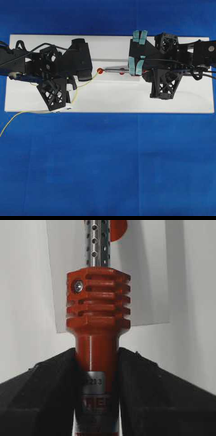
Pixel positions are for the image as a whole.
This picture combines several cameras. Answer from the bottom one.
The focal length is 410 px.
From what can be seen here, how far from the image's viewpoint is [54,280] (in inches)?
7.65

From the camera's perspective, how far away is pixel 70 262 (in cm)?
19.6

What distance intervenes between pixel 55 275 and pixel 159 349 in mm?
68

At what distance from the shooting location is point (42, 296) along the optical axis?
0.211m

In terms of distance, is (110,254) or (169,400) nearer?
(169,400)

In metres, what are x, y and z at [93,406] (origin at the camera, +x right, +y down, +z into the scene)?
(-0.005, 0.028, 0.144)

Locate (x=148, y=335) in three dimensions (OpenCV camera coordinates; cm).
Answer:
(2.1, 0.4, 21.8)

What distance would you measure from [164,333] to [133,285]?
0.034 meters

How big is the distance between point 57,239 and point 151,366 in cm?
9.4

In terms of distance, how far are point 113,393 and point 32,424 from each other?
0.074 m

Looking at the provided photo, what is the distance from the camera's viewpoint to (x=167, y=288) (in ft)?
0.669

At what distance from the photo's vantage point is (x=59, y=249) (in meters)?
0.193

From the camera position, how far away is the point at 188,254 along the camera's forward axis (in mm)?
217

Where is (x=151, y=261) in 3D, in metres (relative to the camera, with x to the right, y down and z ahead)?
(0.021, -0.032, 0.202)

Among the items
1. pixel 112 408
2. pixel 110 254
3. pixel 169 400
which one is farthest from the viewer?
pixel 110 254

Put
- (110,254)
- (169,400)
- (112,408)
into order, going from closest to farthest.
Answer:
1. (169,400)
2. (112,408)
3. (110,254)

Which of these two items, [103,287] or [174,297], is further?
[174,297]

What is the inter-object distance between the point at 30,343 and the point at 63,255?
50mm

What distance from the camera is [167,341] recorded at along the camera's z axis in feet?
0.720

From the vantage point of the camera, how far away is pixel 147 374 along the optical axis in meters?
0.112

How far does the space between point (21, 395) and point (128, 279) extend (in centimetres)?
7.8

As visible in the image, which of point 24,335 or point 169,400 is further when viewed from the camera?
point 24,335

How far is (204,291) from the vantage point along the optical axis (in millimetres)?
220
